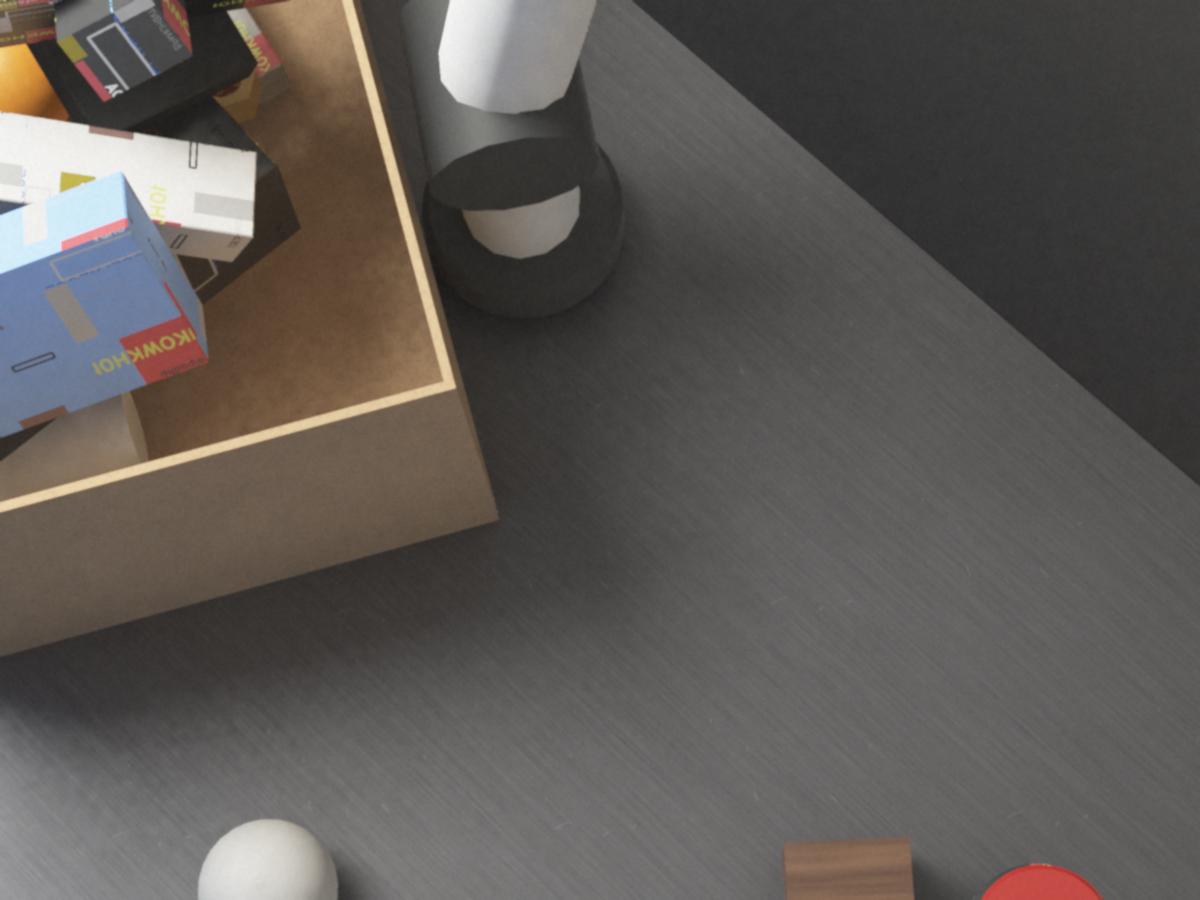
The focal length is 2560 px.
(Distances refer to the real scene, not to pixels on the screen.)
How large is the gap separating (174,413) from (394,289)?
13.2cm

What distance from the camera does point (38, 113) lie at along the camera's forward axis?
1331 mm

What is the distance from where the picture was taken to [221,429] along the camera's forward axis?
4.359 ft

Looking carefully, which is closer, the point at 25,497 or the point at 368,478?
the point at 25,497

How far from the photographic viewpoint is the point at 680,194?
135.7cm

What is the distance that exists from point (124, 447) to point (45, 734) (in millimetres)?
152

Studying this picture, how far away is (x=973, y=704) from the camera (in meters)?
1.272

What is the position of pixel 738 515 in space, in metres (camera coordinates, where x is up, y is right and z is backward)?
(-0.033, 0.071, -1.305)

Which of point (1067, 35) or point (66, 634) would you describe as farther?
point (1067, 35)

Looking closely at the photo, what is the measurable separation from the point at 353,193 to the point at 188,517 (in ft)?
0.857

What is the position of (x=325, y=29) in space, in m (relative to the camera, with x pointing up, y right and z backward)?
(0.228, -0.149, -1.391)

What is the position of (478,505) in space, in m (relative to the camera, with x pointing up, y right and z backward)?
(-0.028, -0.061, -1.276)

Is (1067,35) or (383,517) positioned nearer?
(383,517)

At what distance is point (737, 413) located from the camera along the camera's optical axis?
1321 millimetres

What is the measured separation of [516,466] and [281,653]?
0.502 ft

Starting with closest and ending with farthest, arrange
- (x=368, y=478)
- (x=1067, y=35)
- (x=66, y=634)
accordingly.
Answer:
(x=368, y=478), (x=66, y=634), (x=1067, y=35)

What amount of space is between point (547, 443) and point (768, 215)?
170mm

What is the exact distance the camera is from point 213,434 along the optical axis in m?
1.328

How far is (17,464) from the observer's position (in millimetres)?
1266

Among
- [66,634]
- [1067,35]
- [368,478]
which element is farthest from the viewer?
[1067,35]

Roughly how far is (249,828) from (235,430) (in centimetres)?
22.1

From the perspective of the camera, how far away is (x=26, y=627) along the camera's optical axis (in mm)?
1266

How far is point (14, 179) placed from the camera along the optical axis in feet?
3.782
